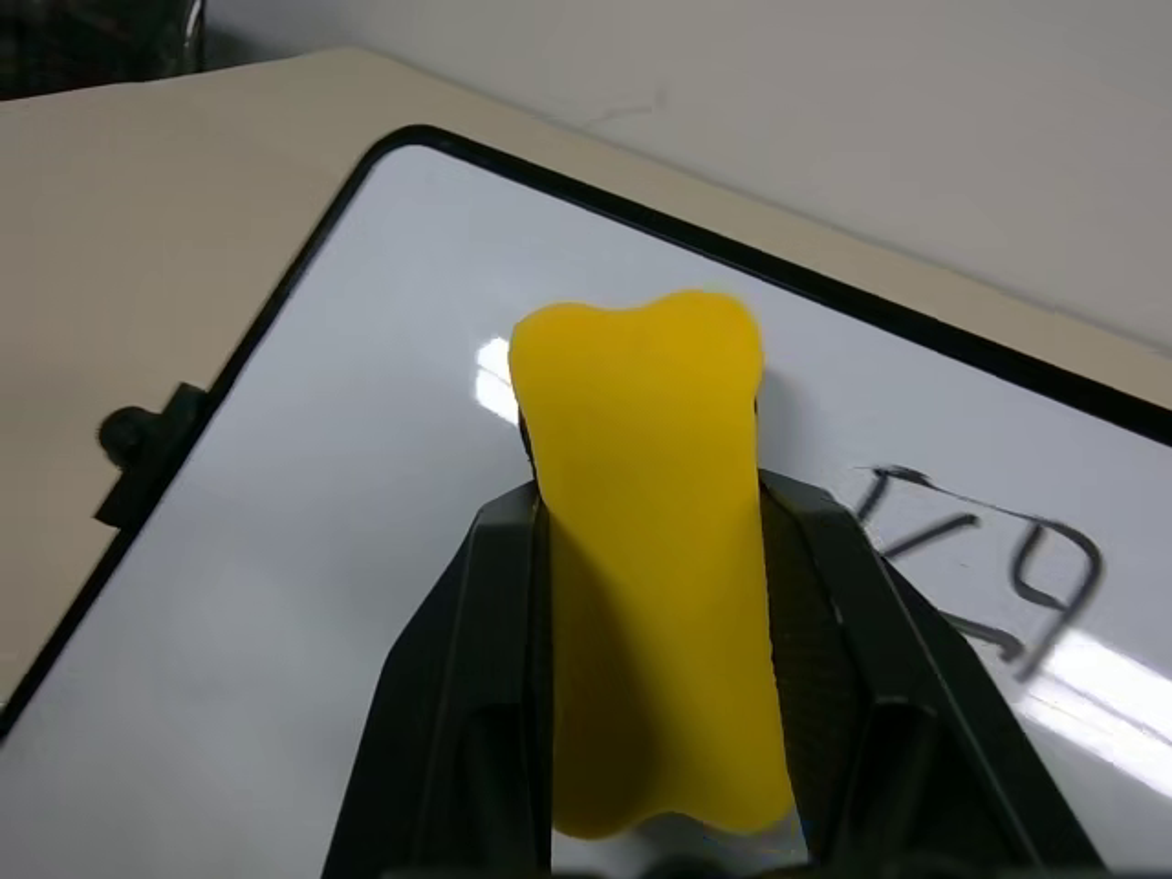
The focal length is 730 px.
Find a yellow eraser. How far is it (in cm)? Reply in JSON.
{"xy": [643, 405], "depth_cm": 9.5}
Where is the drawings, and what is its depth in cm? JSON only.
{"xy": [1020, 566], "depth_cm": 10.4}
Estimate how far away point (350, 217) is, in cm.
15.0
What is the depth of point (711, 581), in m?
0.090
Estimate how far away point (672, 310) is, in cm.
9.9
